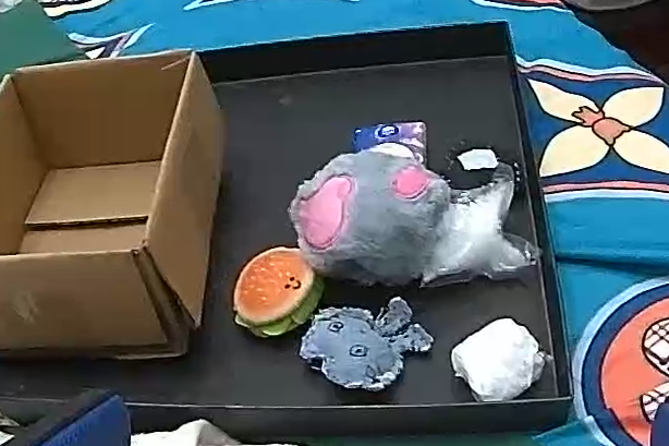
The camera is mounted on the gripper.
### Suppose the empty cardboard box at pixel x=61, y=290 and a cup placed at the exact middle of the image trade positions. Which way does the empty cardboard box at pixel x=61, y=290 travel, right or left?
right

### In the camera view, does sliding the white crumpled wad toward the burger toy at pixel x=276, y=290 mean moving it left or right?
left

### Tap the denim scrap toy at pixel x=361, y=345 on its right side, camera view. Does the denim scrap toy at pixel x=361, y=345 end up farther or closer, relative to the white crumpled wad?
farther

